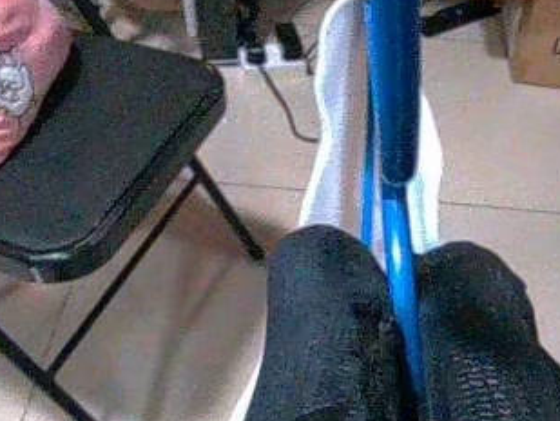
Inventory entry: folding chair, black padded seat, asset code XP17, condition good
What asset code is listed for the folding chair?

The folding chair's asset code is XP17.

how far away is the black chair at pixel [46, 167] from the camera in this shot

83.5cm from the camera.

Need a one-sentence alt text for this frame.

A gripper with white fingers and black-covered parts points down near a blue bar, with a padded seat to the left.

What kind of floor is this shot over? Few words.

Light beige tiled floor

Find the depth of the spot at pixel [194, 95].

Maybe 91.8cm.

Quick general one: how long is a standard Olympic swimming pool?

A standard Olympic swimming pool is 50 meters long.

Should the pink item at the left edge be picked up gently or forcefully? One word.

Gently

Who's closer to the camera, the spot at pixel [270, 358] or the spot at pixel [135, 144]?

The spot at pixel [270, 358] sits closer.

